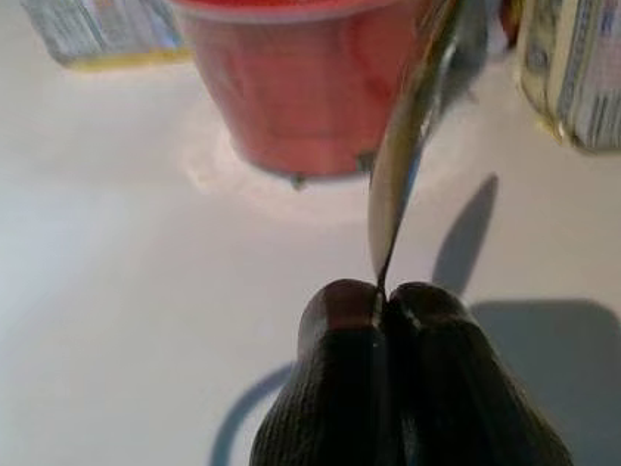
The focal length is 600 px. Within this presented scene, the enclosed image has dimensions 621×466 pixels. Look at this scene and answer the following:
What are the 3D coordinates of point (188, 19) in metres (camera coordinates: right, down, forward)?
(-0.043, -0.074, 0.213)

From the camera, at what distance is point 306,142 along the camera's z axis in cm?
23.8

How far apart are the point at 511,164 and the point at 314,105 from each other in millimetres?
89

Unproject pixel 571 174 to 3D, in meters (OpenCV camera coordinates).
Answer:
(0.107, -0.024, 0.240)

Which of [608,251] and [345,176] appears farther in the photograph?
[345,176]

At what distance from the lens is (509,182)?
0.243 metres

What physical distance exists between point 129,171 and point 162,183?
22 mm

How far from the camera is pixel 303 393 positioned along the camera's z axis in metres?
0.069

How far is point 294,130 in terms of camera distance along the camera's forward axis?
234 mm

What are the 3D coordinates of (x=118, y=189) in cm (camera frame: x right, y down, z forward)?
(-8.8, -2.0, 27.8)

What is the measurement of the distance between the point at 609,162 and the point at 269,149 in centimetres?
14.0

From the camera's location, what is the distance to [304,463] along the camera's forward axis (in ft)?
0.201

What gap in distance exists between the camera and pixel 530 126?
0.869 ft

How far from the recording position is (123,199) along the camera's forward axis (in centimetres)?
27.2

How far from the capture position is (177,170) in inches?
11.09

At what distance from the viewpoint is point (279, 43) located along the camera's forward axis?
8.02 inches

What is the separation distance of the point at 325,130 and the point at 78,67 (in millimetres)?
197

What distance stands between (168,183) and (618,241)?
0.189 m

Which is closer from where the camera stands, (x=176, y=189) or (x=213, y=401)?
(x=213, y=401)

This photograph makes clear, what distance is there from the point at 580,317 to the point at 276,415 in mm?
153

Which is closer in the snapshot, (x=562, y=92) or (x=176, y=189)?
(x=562, y=92)
